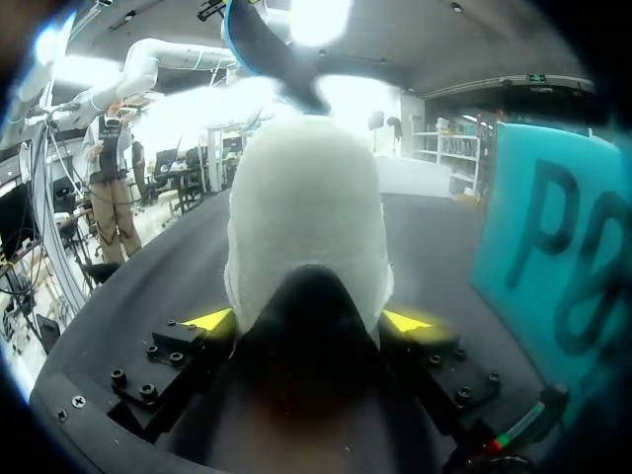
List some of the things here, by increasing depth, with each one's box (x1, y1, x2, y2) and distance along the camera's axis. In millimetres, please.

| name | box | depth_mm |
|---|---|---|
| black monitor | [154, 149, 177, 175] | 3734 |
| black monitor | [222, 136, 243, 152] | 4001 |

